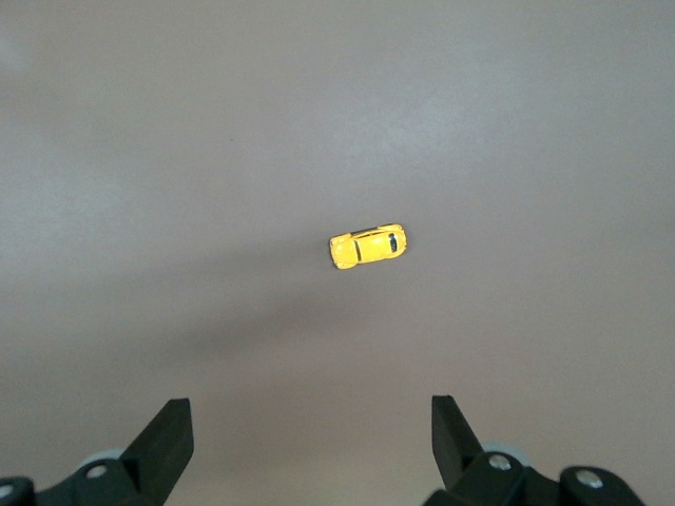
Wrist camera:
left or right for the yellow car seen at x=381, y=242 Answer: Easy: right.
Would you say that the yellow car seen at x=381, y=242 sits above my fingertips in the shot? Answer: Yes.
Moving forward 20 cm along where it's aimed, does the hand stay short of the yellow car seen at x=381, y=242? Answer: Yes
